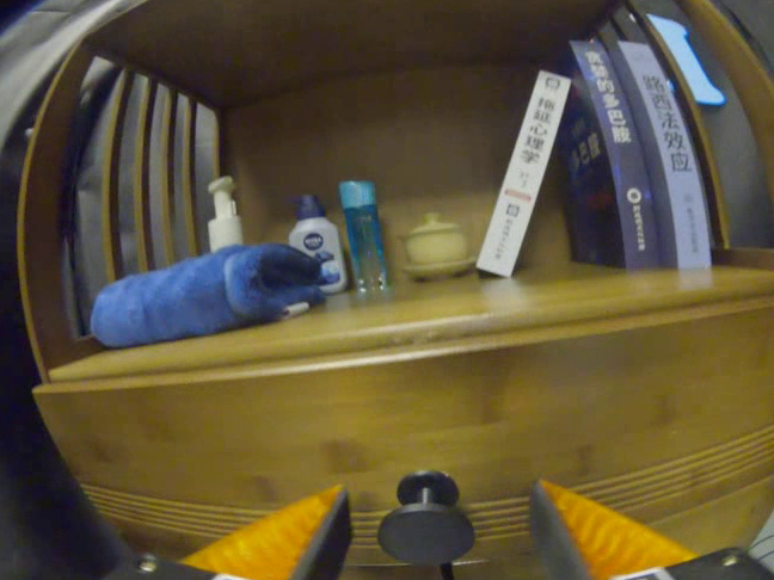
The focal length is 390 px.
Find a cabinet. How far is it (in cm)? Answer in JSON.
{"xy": [147, 495], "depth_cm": 17.1}
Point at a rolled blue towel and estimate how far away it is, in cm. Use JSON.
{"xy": [201, 292], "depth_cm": 21.7}
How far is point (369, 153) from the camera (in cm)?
46.7
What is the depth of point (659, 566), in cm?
7.5
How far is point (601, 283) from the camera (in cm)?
23.1
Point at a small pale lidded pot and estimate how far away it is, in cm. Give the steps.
Position in the image: (435, 245)
Edges: (403, 252), (466, 241)
Size in pixels = √((466 - 403)² + (252 - 241)²) = 64 px
Real size ≈ 6.7 cm
Distance from the camera = focal length × real size / size in pixels = 390 × 6.7 / 64 = 40.8 cm
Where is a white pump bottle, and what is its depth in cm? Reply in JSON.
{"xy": [223, 215], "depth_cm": 38.6}
